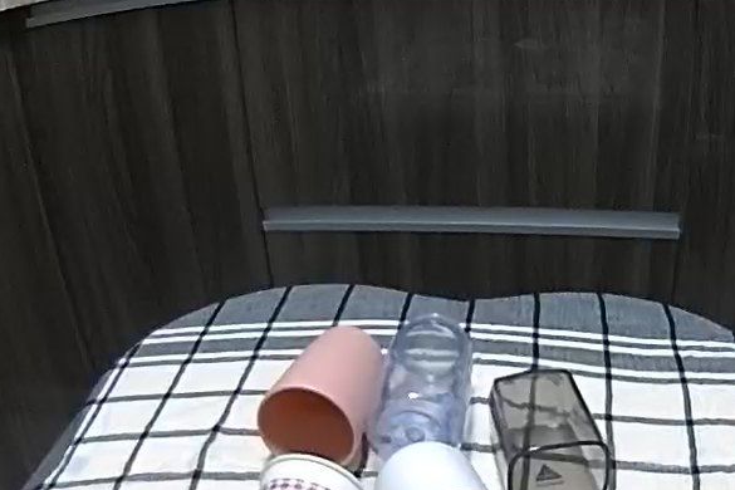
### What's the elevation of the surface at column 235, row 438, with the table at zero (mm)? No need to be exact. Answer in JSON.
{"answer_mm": 0}

